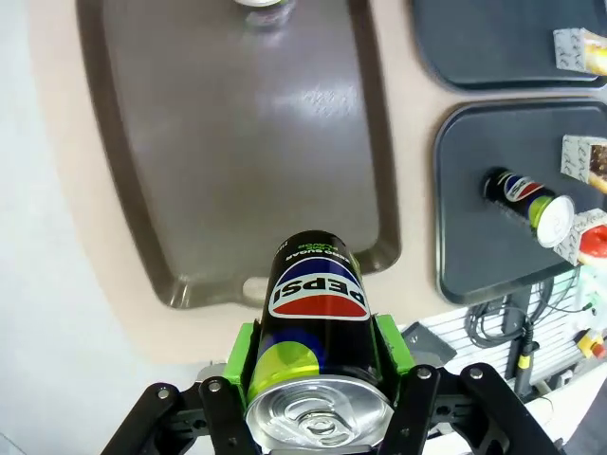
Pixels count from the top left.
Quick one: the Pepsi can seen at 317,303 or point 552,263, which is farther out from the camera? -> That's point 552,263.
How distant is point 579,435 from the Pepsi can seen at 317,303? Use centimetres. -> 182.6 centimetres or so.
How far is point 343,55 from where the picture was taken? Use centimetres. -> Its depth is about 30.3 centimetres.
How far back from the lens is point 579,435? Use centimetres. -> It's roughly 107.7 centimetres from the lens.
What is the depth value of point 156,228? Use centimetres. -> That's 36.2 centimetres.
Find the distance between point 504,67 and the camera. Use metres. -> Close to 0.316 metres.
